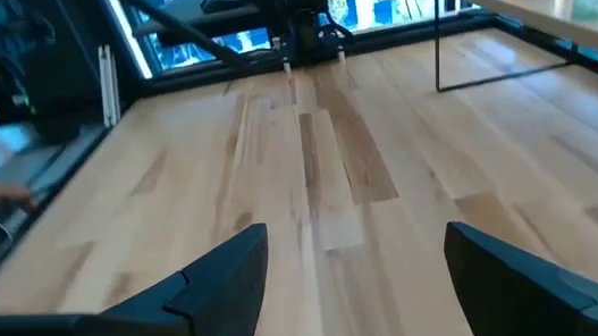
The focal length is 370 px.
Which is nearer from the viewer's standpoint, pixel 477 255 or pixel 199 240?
pixel 477 255

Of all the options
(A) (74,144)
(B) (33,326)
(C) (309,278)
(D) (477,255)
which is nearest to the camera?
(B) (33,326)

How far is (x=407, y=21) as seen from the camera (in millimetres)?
770

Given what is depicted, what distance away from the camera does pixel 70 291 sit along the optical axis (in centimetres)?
33.5

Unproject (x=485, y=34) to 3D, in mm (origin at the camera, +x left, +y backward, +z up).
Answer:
(-357, -678, 256)

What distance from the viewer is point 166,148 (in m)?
0.54

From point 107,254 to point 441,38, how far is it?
26.39 inches

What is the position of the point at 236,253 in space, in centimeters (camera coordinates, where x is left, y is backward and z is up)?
(1.4, -8.4, -1.9)

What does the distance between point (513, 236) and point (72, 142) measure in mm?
656

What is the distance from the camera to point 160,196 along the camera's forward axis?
1.426 ft

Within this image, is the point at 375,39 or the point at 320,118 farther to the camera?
the point at 375,39

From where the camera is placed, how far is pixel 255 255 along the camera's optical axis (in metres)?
0.09

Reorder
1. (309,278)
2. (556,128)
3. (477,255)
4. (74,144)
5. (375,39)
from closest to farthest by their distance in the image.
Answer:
(477,255)
(309,278)
(556,128)
(74,144)
(375,39)

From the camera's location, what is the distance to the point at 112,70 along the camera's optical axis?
0.69m

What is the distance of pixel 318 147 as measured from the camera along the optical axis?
45.5 centimetres

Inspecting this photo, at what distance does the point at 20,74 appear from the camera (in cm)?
74.0

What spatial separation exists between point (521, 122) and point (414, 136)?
0.12m

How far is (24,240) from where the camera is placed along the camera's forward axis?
1.370 feet

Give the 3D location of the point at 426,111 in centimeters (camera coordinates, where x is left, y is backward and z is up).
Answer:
(-16.8, -47.4, 7.4)

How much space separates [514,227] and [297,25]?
55.1 cm

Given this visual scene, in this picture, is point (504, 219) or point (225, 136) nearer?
point (504, 219)

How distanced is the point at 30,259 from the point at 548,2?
531 mm

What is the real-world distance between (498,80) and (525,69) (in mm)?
53
